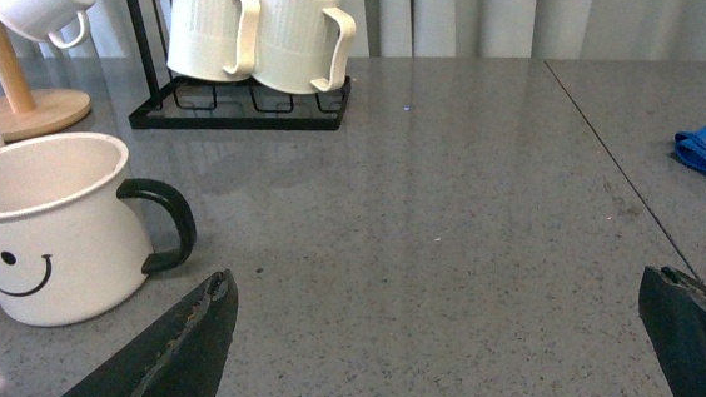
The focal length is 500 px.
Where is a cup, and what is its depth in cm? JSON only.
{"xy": [55, 224], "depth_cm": 25.1}
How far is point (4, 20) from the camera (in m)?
0.465
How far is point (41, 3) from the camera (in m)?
0.465
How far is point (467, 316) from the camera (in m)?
0.295
